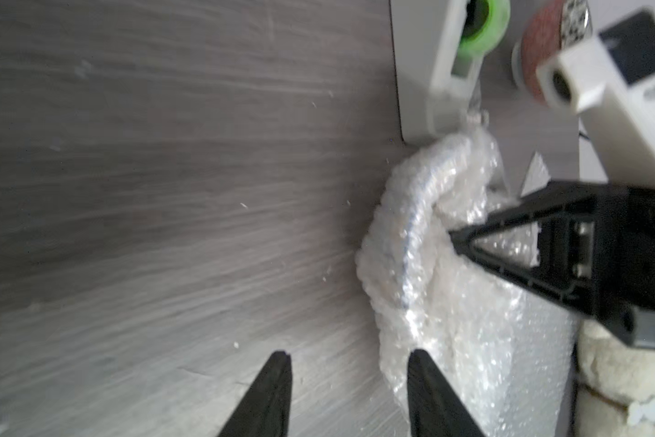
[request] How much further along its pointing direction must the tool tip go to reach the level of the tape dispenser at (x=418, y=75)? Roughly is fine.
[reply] around 15 centimetres
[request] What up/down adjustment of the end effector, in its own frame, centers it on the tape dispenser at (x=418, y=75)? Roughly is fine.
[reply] up 6 centimetres
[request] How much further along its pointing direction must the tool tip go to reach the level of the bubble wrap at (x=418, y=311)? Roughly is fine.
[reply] around 5 centimetres
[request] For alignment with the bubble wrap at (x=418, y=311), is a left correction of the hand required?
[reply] no
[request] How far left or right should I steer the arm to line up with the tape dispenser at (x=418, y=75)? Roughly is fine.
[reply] right 5 centimetres
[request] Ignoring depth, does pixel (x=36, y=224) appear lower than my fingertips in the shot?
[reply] no
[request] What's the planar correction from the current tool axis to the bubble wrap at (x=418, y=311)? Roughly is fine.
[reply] right 4 centimetres / down 3 centimetres
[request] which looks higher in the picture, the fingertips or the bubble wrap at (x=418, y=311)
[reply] the bubble wrap at (x=418, y=311)
